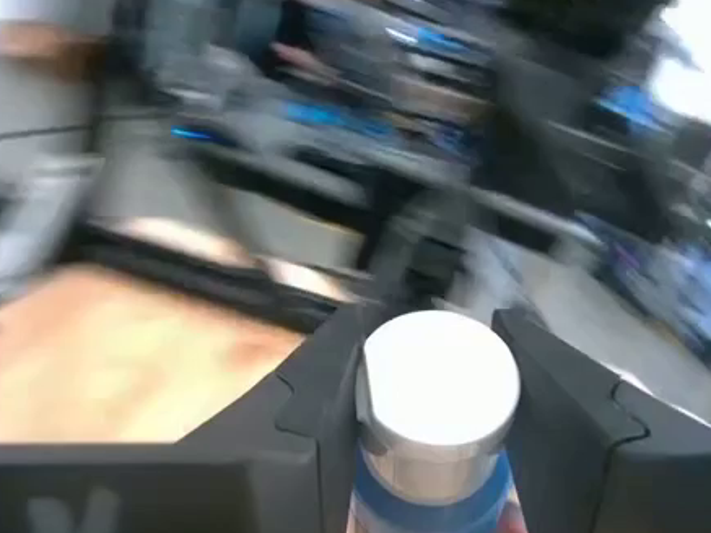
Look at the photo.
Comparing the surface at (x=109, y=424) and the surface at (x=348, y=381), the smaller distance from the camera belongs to the surface at (x=348, y=381).
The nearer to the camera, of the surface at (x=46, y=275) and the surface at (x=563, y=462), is the surface at (x=563, y=462).
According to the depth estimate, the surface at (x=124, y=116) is 516 mm from the camera.
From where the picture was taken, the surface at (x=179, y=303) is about 546 mm away.
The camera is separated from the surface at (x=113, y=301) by 507 mm.
